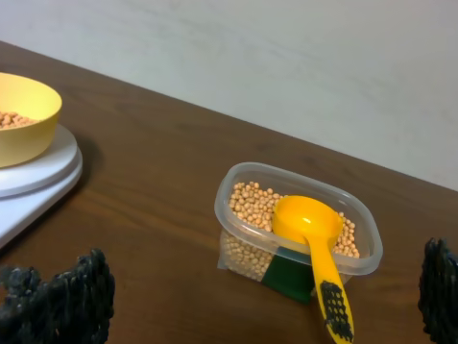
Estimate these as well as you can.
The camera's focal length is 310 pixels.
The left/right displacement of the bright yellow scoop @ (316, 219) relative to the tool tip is 2 in to the right.
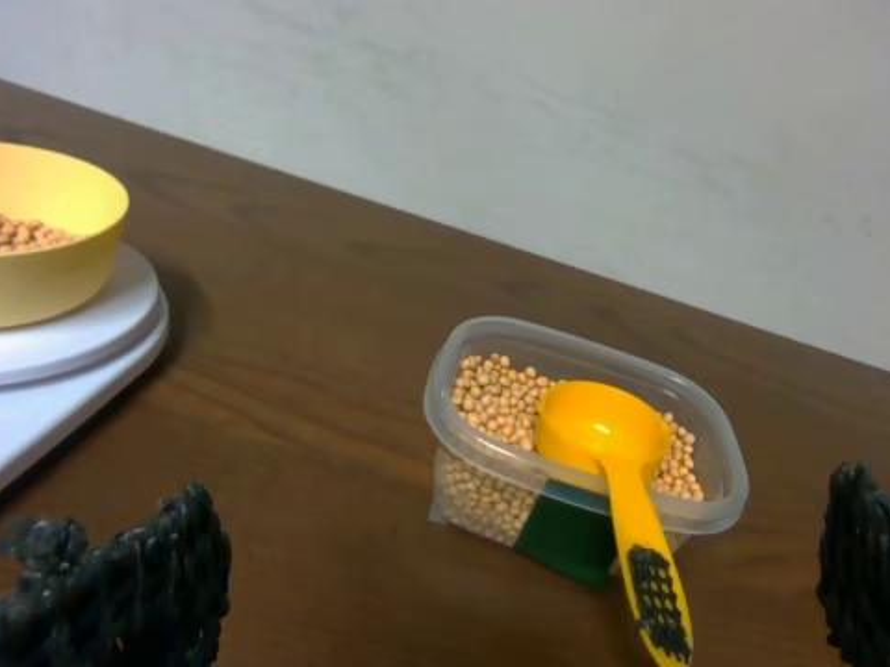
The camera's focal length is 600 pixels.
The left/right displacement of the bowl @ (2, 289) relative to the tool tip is 8 in to the left.
